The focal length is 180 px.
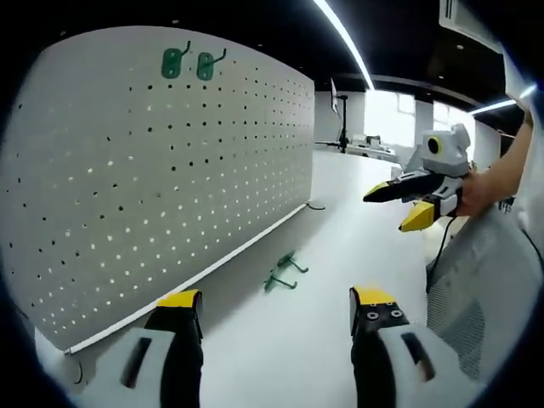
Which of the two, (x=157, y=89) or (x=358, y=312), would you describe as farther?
(x=157, y=89)

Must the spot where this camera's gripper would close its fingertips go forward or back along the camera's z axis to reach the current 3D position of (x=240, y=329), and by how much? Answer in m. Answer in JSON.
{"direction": "forward", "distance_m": 0.063}

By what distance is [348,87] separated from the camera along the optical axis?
13.732ft

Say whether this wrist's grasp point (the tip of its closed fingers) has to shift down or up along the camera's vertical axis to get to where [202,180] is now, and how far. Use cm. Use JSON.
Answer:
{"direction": "up", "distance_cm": 8.8}

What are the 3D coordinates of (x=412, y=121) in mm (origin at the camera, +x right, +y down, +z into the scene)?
(4044, -2503, 3622)

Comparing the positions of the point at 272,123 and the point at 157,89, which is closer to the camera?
the point at 157,89

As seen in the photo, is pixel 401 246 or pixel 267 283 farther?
pixel 401 246

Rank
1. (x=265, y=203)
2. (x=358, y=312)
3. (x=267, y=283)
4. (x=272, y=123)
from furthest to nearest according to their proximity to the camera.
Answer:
(x=265, y=203) → (x=272, y=123) → (x=267, y=283) → (x=358, y=312)

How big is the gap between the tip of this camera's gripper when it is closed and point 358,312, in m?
0.07

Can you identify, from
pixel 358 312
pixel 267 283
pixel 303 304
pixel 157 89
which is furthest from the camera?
pixel 267 283

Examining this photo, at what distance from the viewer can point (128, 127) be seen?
0.13m

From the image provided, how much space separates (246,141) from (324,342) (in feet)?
1.03

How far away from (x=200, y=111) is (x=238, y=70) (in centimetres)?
9.9

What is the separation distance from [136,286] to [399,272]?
425mm

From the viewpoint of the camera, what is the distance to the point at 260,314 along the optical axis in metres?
0.21

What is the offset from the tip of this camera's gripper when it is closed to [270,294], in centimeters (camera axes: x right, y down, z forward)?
(-0.2, 7.7, 11.8)

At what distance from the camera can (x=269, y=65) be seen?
0.26m

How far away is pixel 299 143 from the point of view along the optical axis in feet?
1.39

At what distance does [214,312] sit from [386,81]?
5616 millimetres

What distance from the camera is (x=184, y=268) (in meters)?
0.24

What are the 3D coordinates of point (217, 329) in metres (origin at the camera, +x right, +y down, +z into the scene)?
(-0.072, 0.155, 0.183)

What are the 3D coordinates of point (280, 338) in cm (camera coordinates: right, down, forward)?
(0.7, 15.8, 17.6)

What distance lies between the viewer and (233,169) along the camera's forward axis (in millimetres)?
275

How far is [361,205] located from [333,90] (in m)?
1.80

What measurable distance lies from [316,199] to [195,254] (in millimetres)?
437

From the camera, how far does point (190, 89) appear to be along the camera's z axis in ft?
0.57

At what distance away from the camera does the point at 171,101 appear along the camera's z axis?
0.16 m
